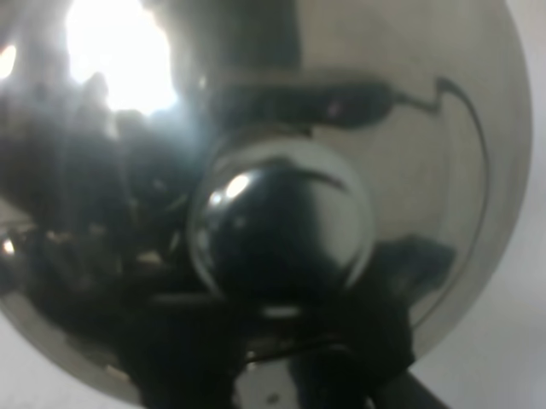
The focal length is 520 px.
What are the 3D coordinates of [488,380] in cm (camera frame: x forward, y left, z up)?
(27.9, -11.3, -9.3)

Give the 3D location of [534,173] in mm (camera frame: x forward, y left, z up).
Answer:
(263, -130, 16)

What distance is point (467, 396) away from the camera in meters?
0.277

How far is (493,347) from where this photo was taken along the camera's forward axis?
0.275 meters

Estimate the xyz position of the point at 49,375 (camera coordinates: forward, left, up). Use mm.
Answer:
(214, 92, -69)

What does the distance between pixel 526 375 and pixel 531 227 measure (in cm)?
8.3

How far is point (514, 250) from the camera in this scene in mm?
269

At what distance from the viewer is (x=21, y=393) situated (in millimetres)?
212

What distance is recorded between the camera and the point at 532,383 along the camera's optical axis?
11.34 inches

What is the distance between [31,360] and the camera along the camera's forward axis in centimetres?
21.1

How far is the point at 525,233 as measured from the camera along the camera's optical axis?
0.883 ft

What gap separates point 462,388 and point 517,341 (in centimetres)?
3.9

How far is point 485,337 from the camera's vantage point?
273 millimetres

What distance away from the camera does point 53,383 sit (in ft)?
0.705
